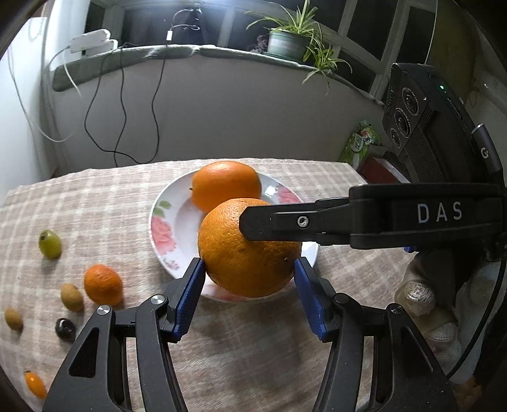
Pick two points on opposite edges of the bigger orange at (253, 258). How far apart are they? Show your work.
True size ~ 6.8 cm
Opposite edges: (213, 209), (279, 289)
Size in the image = sqrt((279 - 213)**2 + (289 - 209)**2) = 104 px
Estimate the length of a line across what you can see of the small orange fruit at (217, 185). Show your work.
True size ~ 7.1 cm
Opposite edges: (191, 193), (257, 174)
Size in the image = sqrt((257 - 191)**2 + (193 - 174)**2) = 69 px
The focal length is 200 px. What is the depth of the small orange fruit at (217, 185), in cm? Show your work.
Depth = focal length * true size / size in the image = 200 * 7.1 / 69 = 20.6 cm
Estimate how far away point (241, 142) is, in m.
0.64
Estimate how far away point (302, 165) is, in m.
0.38
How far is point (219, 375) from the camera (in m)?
0.12
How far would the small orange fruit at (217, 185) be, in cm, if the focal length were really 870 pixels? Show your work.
Depth = focal length * true size / size in the image = 870 * 7.1 / 69 = 89.5 cm
